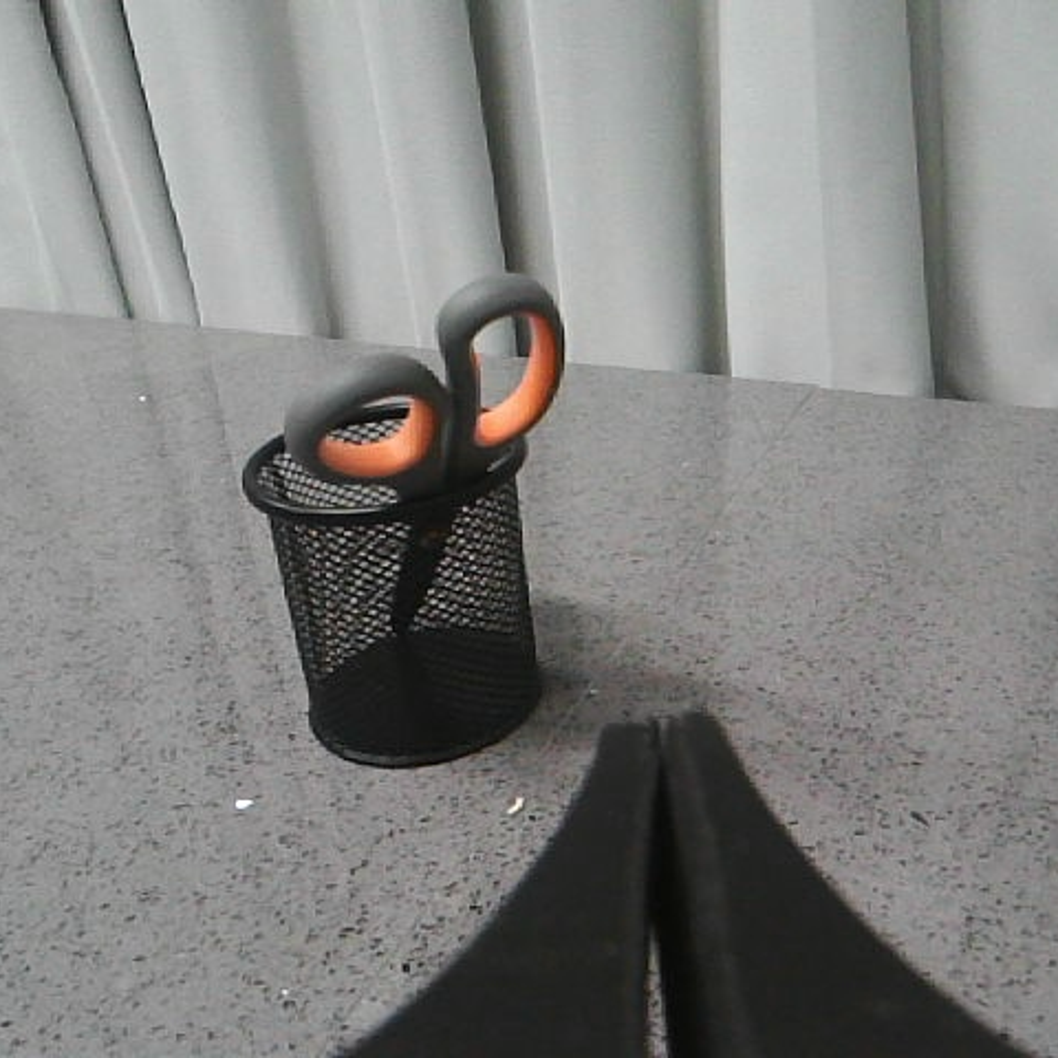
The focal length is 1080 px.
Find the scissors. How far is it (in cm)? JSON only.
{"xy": [448, 441], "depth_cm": 30.4}
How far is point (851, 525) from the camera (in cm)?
50.4
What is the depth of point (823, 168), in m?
0.624
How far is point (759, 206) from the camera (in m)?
0.658
